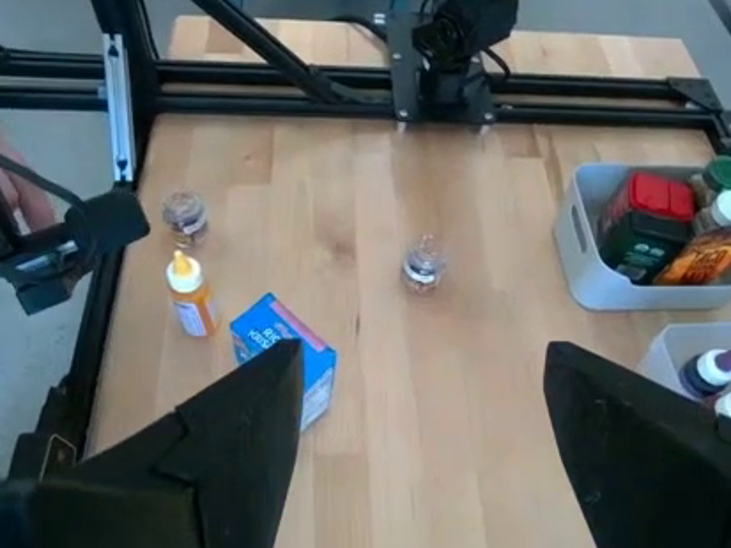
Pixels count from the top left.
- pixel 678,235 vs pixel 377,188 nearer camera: pixel 678,235
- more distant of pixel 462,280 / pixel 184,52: pixel 184,52
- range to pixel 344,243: 61.9 cm
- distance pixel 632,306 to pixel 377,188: 30.3 cm
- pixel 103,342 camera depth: 54.1 cm
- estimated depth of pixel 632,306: 58.5 cm
